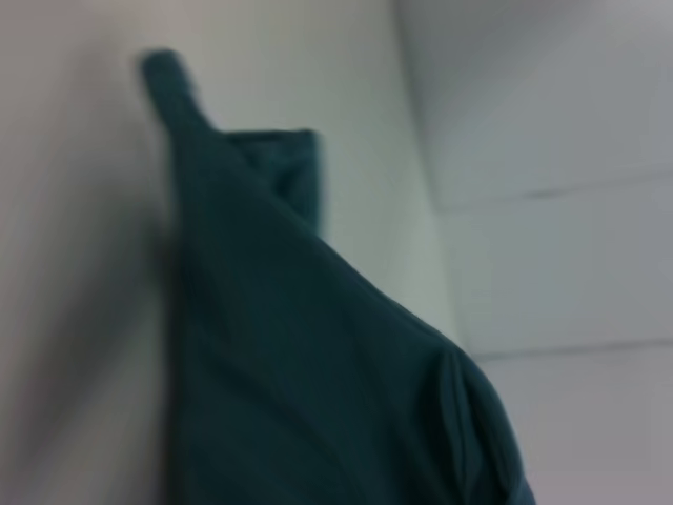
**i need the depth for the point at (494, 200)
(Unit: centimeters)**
Approximately 100.7 centimeters.

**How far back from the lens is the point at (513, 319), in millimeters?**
Around 1176 millimeters.

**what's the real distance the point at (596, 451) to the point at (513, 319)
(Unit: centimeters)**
26.0 centimeters

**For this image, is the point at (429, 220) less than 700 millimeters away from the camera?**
no

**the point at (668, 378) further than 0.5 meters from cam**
yes

